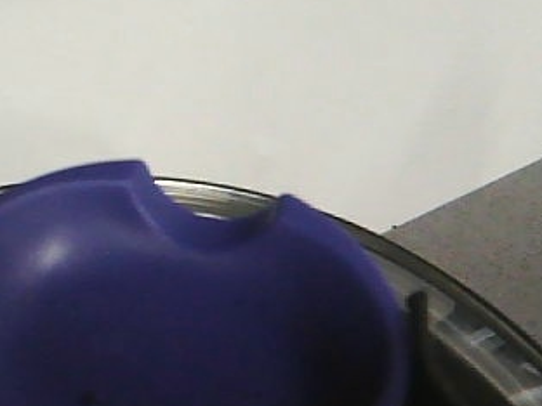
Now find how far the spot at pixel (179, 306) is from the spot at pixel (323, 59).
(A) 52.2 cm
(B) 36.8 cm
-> (B) 36.8 cm
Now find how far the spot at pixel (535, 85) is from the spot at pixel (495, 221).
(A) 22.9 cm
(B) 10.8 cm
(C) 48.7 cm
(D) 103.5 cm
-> (B) 10.8 cm
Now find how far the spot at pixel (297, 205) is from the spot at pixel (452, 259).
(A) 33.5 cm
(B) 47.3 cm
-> (B) 47.3 cm
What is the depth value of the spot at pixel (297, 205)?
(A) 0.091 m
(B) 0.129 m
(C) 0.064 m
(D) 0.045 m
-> (B) 0.129 m
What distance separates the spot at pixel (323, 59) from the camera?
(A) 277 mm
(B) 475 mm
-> (B) 475 mm
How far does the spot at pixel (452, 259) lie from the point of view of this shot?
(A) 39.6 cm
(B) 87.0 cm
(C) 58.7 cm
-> (C) 58.7 cm
